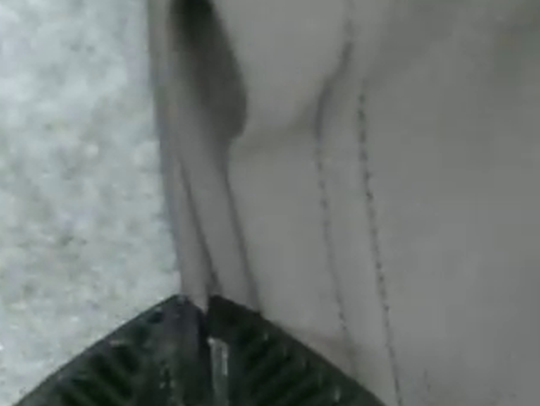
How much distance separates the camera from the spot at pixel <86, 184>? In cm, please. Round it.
Approx. 11 cm.

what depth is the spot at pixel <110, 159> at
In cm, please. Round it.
Approx. 11 cm.

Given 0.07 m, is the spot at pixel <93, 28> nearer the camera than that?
No.

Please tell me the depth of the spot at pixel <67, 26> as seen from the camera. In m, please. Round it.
Approx. 0.10 m.

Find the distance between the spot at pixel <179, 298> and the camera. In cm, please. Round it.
Approx. 12 cm.

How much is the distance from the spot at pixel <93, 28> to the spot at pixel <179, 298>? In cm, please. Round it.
Approx. 4 cm.

